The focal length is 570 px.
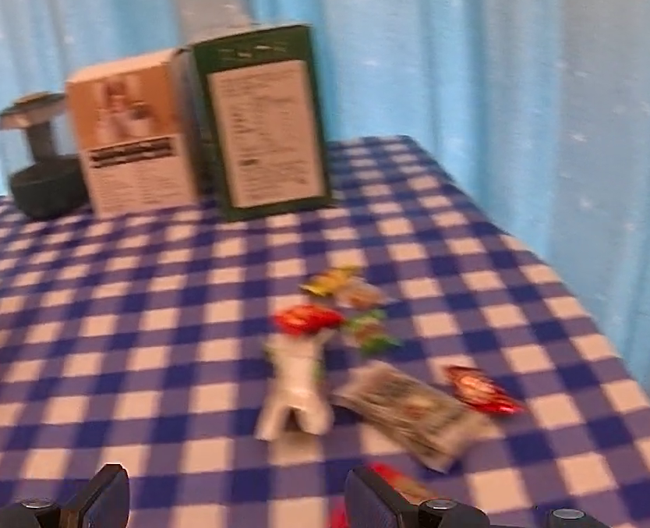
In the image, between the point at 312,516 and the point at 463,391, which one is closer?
the point at 312,516

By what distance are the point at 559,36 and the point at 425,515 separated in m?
0.88

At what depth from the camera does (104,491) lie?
10.0 cm

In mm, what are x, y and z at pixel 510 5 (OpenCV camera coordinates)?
(290, -393, 793)

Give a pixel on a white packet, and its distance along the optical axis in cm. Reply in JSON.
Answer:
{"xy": [293, 390], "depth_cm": 35.6}

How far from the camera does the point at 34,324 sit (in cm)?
49.5

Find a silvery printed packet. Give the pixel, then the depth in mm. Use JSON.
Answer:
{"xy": [409, 411], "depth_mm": 335}

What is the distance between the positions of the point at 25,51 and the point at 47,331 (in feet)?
2.30

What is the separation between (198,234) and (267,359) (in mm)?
243

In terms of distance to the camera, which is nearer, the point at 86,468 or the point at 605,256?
the point at 86,468

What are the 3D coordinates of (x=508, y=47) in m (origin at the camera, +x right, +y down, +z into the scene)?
(0.289, -0.335, 0.828)

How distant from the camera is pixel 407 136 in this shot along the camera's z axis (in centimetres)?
88.8

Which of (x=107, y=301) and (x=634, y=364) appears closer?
(x=107, y=301)

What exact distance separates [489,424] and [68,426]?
287mm

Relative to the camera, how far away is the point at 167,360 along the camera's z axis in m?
0.43

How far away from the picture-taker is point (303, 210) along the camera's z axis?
64.7cm

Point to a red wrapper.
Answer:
[398, 480]

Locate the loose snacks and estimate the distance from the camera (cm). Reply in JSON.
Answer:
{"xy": [369, 334], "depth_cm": 42.4}

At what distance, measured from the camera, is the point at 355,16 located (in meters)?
0.82

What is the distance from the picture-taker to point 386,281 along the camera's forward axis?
0.51 m

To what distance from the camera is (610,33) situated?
0.76 meters
